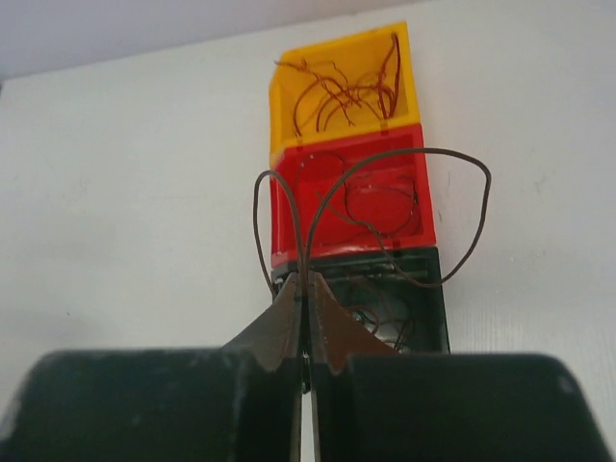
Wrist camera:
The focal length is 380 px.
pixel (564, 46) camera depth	40.8 cm
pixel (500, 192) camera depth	39.6 cm
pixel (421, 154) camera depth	35.3 cm
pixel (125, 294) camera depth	52.0 cm
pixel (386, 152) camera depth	38.6 cm
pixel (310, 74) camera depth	44.7 cm
